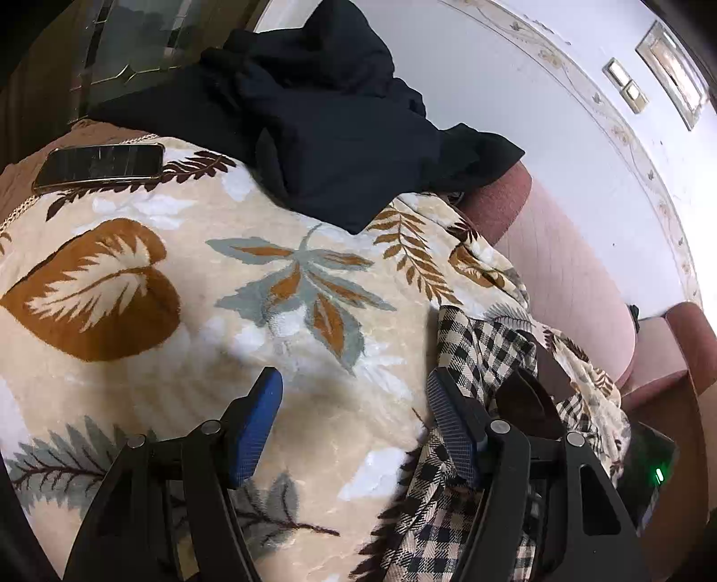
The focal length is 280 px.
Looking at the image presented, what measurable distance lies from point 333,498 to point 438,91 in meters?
0.870

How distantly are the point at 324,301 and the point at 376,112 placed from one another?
0.234 metres

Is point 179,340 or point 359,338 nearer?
point 179,340

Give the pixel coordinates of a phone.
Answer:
[99, 166]

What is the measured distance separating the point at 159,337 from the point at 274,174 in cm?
19.8

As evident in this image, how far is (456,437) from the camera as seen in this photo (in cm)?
8.0

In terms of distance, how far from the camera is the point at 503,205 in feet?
1.569

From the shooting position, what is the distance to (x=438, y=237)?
405mm

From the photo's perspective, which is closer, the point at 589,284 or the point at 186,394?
the point at 186,394

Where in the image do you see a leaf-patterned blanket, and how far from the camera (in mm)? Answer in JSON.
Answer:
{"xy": [202, 291], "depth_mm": 176}

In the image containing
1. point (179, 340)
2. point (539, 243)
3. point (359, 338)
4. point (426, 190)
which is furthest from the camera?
point (539, 243)

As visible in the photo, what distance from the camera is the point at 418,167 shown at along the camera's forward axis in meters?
0.337

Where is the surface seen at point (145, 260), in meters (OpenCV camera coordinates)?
(-0.150, -0.028, 0.154)

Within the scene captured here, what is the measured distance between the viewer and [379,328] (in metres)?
0.243

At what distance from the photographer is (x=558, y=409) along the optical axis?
1.036 ft

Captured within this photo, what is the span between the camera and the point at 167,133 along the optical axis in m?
0.243

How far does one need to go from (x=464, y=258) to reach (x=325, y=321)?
321 millimetres

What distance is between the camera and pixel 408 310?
0.280 meters

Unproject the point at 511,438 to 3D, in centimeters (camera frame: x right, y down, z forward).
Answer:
(4.6, 4.1, 6.5)
